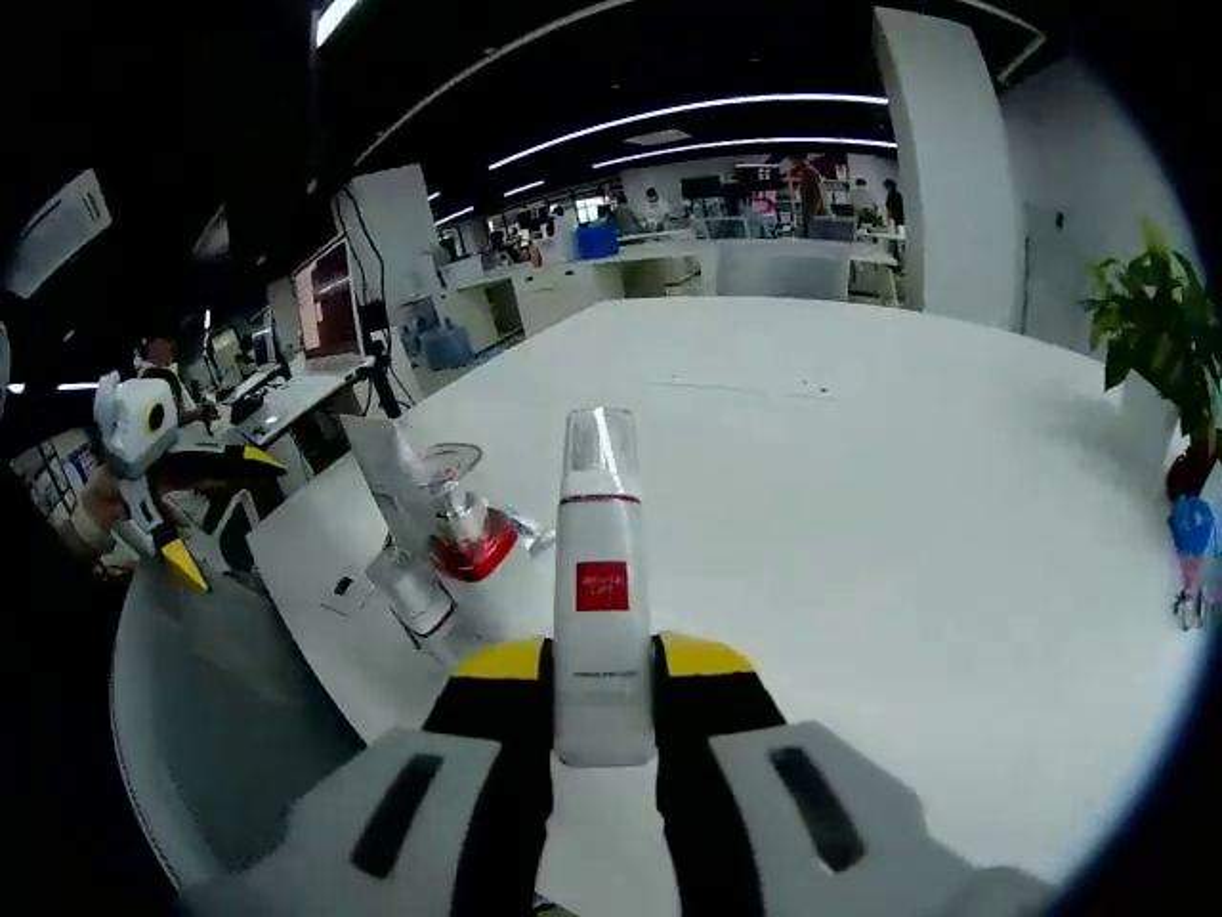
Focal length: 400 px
[request] When rendering a z-buffer whose values increase with distance from the camera, which has the larger value, the monitor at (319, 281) or the white bottle at (600, 650)?
[reply] the monitor
[request] To close the gap between the white bottle at (600, 650) and the monitor by moving only the white bottle at (600, 650), which way should the arm slide it in the image, right or left?
[reply] left
[request] To touch the white bottle at (600, 650), would the camera have to travel farther than the monitor is from it?
[reply] no
[request] Were this image turned on its side counterclockwise, would the monitor be shown above or below the white bottle at (600, 650)?
[reply] below
